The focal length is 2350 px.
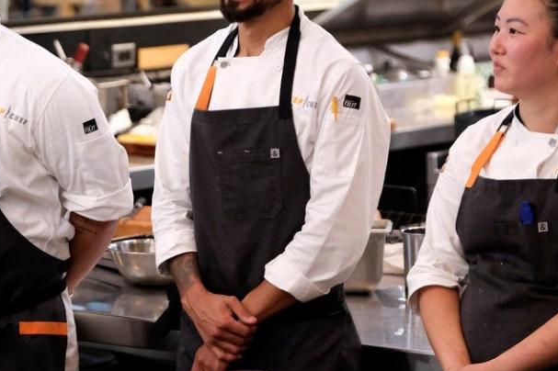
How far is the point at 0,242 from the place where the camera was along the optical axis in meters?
4.92

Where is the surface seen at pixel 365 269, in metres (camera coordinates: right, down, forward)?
(0.21, 0.21, 5.79)

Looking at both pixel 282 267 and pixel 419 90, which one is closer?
pixel 282 267

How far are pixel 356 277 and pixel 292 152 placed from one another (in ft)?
3.42

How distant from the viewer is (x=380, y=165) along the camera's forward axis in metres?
4.92

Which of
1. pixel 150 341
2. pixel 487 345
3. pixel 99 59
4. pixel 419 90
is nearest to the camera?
pixel 487 345

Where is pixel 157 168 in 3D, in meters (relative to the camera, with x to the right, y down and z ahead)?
(-0.27, -0.04, 5.16)

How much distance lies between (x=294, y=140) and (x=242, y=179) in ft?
0.44

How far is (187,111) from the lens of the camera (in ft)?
16.5

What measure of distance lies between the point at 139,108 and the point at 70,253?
11.4 feet

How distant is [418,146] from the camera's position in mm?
9962

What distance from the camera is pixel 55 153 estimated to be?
5.01m

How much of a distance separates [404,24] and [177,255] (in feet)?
21.9

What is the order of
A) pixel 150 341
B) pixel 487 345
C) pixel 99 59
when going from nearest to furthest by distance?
pixel 487 345 → pixel 150 341 → pixel 99 59

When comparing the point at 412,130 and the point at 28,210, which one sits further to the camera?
the point at 412,130

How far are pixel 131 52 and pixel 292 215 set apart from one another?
13.9ft

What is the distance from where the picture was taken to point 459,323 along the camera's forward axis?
4610mm

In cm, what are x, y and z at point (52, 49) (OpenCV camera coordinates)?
(-82, -50, 853)

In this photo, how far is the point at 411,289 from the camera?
4.68m

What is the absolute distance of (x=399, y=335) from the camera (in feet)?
17.1

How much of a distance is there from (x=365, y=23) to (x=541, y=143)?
667 cm

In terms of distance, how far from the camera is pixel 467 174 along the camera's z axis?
15.1 feet
